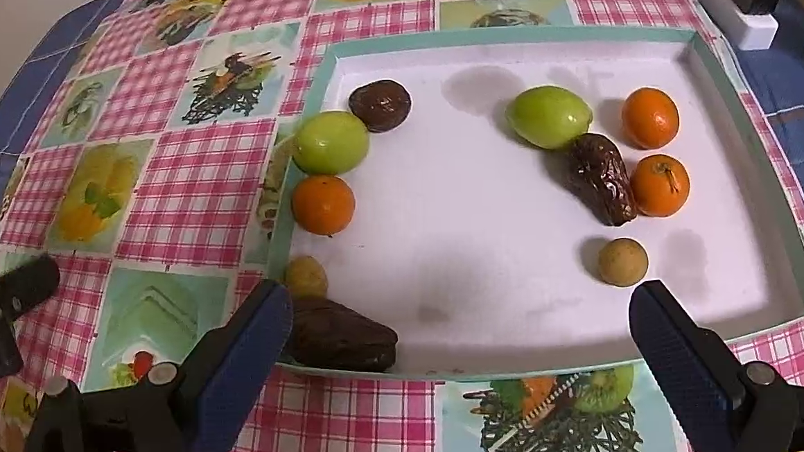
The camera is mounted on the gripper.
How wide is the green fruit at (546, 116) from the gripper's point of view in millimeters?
44 millimetres
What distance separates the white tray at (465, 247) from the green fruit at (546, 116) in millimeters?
89 millimetres
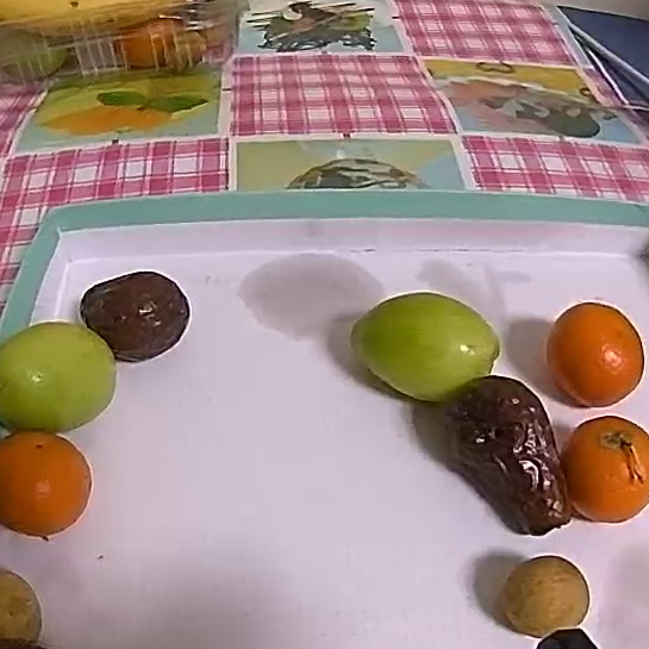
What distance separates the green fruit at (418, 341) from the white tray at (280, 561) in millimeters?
89 millimetres
